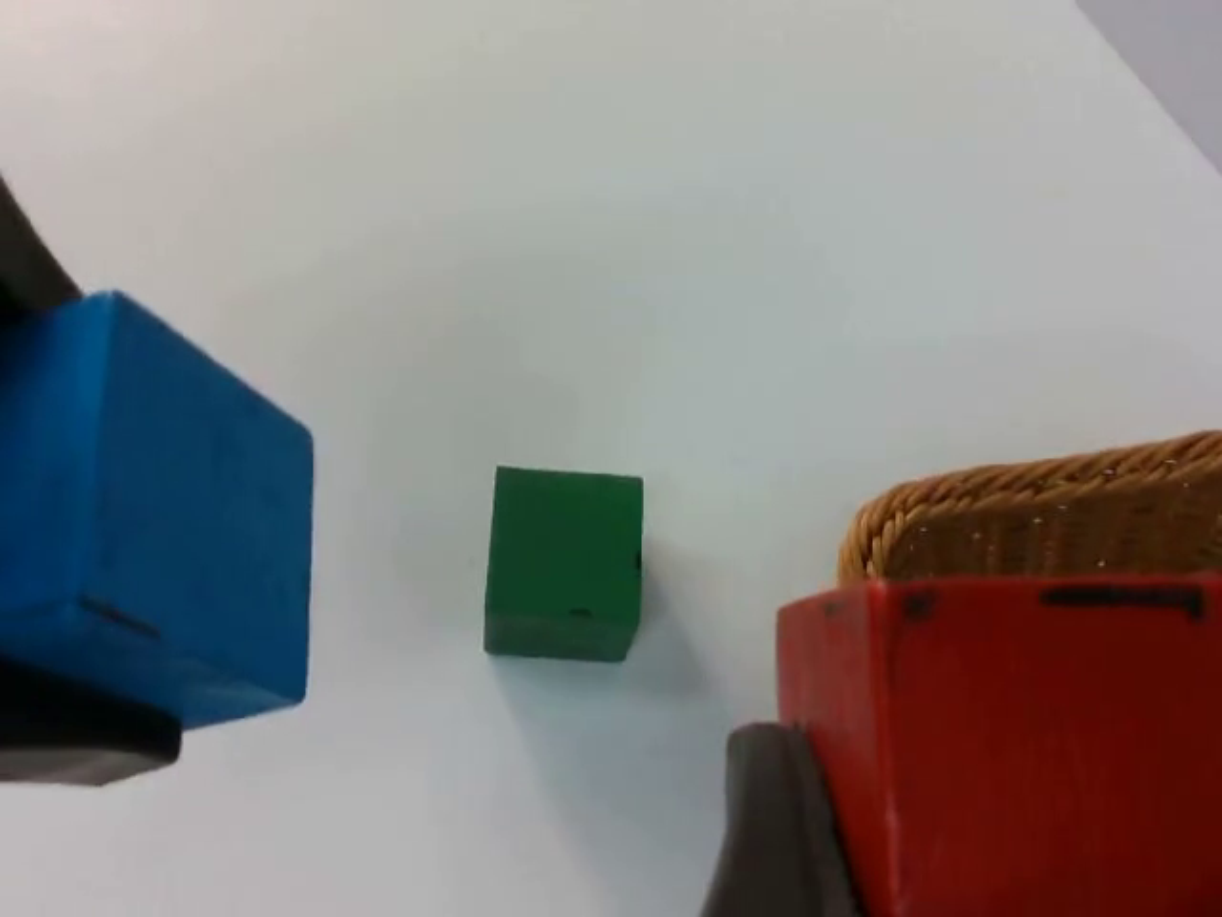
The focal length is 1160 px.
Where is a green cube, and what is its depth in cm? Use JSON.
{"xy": [564, 564], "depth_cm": 36.2}
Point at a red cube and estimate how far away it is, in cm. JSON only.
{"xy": [1012, 736], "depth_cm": 8.4}
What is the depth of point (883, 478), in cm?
44.3
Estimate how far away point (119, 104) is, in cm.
48.2
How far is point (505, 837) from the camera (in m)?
0.374
